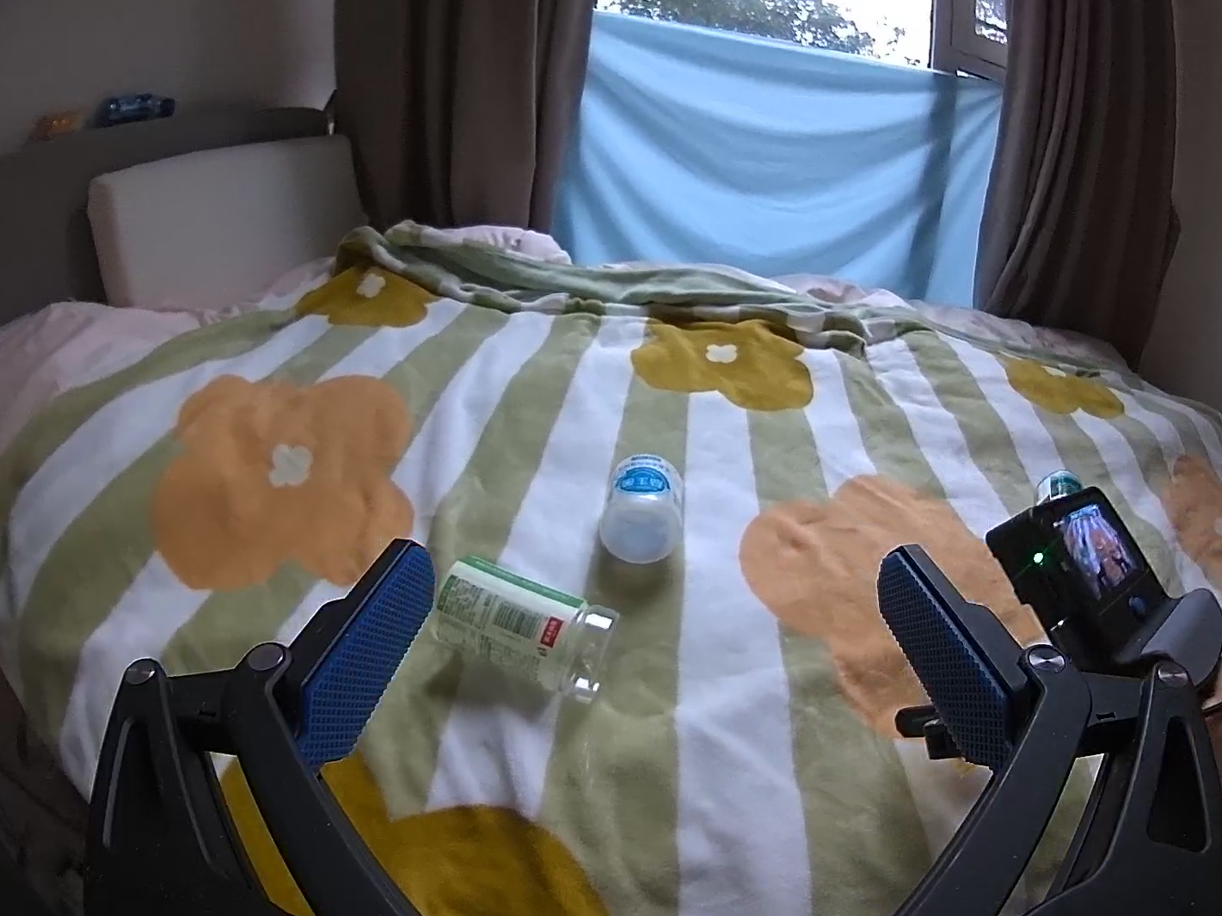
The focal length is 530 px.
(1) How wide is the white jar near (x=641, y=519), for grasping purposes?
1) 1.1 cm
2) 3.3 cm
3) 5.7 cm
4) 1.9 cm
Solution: 3)
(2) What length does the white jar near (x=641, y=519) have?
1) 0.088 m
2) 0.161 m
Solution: 1)
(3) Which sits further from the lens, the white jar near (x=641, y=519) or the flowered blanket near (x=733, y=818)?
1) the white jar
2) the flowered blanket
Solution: 1)
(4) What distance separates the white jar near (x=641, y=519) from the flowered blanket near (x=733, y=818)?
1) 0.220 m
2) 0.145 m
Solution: 1)
